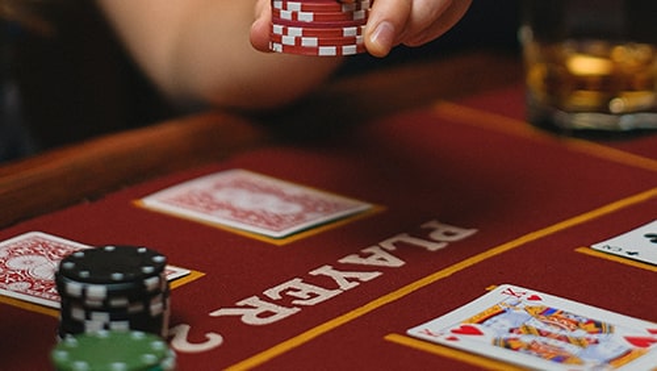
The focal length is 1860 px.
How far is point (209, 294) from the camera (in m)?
0.746
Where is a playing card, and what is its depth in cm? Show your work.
Pixel: (254, 203)
Opposite edges: (141, 200), (367, 208)
Apparent size = √((367 - 141)² + (208 - 200)²) = 226 px
Physical size ≈ 10.5 cm
Depth = focal length × physical size / apparent size = 1860 × 10.5 / 226 = 86.4 cm
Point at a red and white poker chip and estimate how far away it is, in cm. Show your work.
Pixel: (318, 49)
Opposite edges: (270, 48), (364, 50)
Apparent size = √((364 - 270)² + (50 - 48)²) = 94 px
Physical size ≈ 3.8 cm
Depth = focal length × physical size / apparent size = 1860 × 3.8 / 94 = 75.2 cm
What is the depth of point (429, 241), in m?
0.814
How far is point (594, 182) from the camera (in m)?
0.907
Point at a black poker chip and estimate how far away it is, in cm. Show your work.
Pixel: (113, 291)
Opposite edges: (59, 292), (168, 290)
Apparent size = √((168 - 59)² + (292 - 290)²) = 109 px
Physical size ≈ 4.0 cm
Depth = focal length × physical size / apparent size = 1860 × 4.0 / 109 = 68.3 cm
